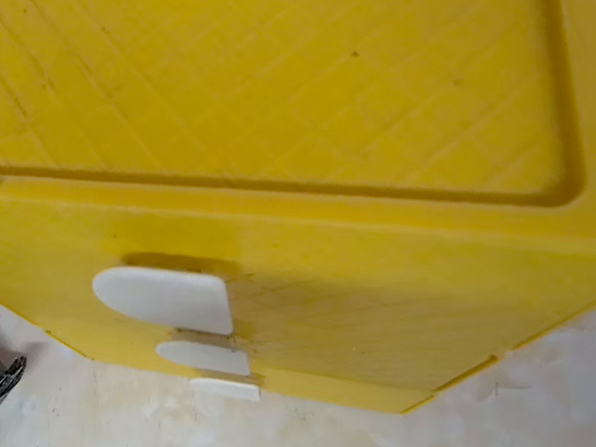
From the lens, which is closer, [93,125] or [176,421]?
[93,125]

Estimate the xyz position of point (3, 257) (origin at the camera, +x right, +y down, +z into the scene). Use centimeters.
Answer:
(-9.1, 1.0, 13.8)

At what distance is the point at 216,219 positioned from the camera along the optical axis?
0.104 meters

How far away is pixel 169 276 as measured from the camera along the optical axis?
0.125m

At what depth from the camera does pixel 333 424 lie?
0.300 meters

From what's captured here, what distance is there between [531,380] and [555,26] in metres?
0.237

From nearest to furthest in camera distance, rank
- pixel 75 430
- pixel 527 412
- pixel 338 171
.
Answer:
pixel 338 171 → pixel 75 430 → pixel 527 412

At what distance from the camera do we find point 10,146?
11.2cm

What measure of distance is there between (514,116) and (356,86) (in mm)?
30

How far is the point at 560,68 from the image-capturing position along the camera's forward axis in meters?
0.120

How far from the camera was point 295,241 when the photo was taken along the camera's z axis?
0.110 m

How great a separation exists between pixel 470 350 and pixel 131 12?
0.131 meters

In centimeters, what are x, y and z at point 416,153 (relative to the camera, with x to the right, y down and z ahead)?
(2.1, -1.3, 11.2)

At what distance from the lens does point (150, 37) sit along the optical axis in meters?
0.127

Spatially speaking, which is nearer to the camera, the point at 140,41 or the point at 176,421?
the point at 140,41

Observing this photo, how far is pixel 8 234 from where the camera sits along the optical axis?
122 millimetres

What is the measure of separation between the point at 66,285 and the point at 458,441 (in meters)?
0.231

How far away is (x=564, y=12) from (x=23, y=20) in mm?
130

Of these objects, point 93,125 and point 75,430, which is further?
point 75,430

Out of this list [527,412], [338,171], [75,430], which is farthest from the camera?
[527,412]

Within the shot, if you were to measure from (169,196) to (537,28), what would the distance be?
8.4 cm

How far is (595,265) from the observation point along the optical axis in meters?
0.106

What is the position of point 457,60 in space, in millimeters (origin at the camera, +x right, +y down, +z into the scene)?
(31, -32, 123)
